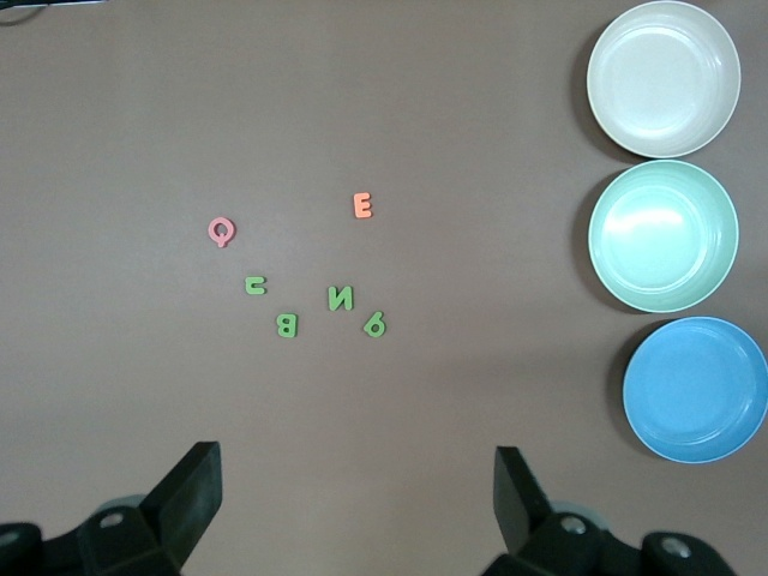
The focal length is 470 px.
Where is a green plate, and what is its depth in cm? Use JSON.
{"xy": [665, 222], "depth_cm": 62.0}
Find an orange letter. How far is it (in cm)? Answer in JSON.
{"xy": [361, 198], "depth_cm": 61.0}
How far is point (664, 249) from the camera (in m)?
0.621
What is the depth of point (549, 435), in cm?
63.5
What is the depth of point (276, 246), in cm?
61.6
